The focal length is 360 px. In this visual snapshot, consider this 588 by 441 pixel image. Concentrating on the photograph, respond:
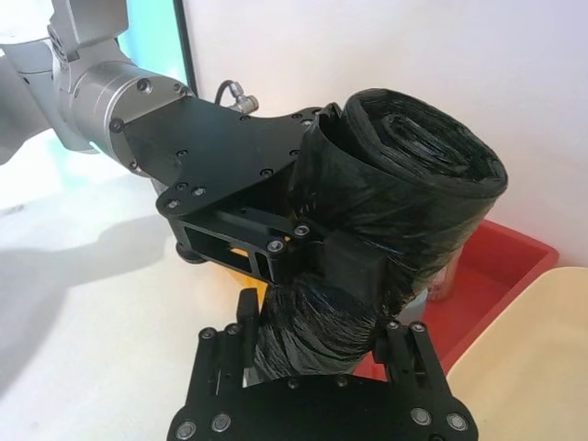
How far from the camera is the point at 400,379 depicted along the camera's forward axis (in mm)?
109

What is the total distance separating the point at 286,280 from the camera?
0.428 feet

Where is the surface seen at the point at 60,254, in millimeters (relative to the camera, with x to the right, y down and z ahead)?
(-344, 49, 522)

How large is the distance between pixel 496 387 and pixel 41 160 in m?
0.91

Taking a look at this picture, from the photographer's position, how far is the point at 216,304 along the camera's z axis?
42.7 centimetres

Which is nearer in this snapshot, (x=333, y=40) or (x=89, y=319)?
(x=89, y=319)

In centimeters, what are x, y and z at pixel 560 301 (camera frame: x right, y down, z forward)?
(26.5, 8.1, 35.7)

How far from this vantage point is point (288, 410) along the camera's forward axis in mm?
89

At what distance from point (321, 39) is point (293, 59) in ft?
0.24

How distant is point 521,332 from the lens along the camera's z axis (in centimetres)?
34.4

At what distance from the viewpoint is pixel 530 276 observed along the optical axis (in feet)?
1.12

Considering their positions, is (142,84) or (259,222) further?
(142,84)

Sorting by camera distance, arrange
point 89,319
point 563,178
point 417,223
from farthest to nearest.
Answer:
point 89,319 > point 563,178 > point 417,223

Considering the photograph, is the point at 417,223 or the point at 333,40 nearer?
the point at 417,223

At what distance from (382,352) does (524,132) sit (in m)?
0.34

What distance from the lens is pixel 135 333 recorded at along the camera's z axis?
1.320 ft

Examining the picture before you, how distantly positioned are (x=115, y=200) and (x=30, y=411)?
1.180 feet

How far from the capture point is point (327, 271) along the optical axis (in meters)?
0.13

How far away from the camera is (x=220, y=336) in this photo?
0.425ft

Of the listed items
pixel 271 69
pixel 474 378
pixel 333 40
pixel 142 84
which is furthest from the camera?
pixel 271 69

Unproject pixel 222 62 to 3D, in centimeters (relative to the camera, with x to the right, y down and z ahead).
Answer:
(-15.7, -34.3, 77.7)

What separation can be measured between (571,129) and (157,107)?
0.35 metres
